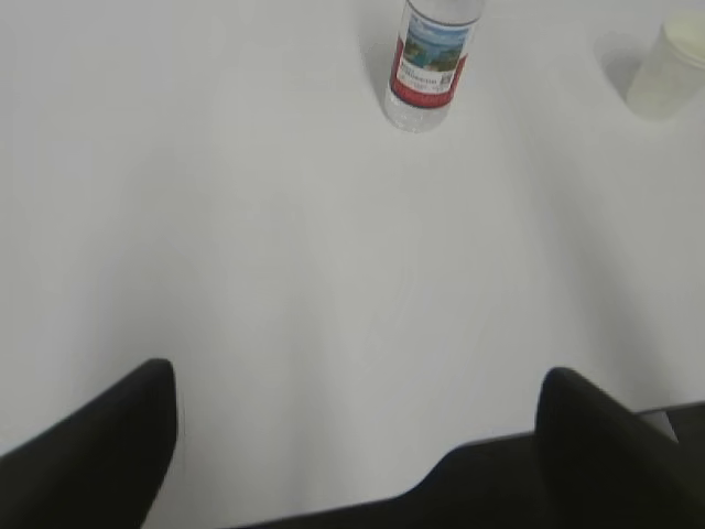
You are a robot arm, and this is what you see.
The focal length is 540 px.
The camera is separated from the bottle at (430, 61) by 446 mm.
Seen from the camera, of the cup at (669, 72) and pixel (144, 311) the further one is the cup at (669, 72).
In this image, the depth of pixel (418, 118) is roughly 502 mm.
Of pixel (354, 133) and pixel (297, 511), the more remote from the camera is pixel (354, 133).
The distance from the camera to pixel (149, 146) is 480 mm.
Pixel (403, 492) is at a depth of 351 mm.
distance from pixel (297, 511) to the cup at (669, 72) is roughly 494 mm
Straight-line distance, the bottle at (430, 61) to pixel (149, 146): 253 mm.
